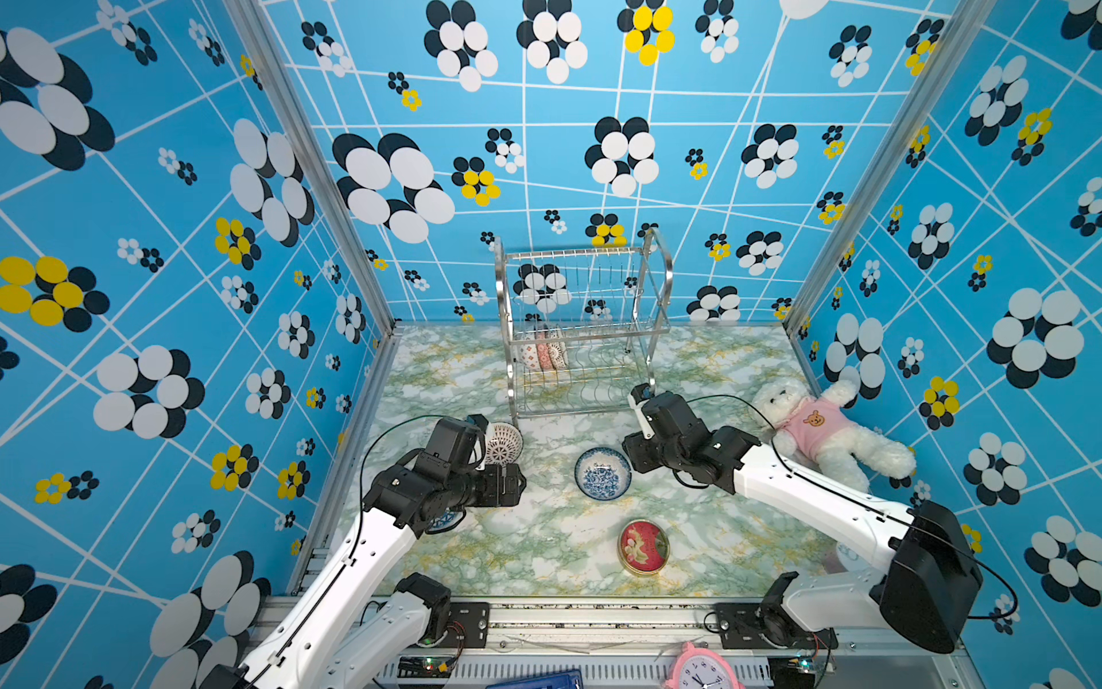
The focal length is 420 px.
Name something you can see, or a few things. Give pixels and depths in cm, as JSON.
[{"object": "black leaf patterned bowl", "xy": [546, 363], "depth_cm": 100.2}, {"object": "green patterned white bowl", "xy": [528, 351], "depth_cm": 98.8}, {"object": "red gold round tin", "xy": [644, 546], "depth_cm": 80.5}]
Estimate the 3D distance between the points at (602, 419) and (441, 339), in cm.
51.3
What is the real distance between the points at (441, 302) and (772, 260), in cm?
91.2
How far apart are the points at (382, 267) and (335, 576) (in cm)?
85.8
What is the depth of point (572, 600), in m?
0.792
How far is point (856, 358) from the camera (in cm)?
100.3
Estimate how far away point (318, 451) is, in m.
0.950
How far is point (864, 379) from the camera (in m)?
0.984
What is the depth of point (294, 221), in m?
0.856
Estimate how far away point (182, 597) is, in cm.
62.0
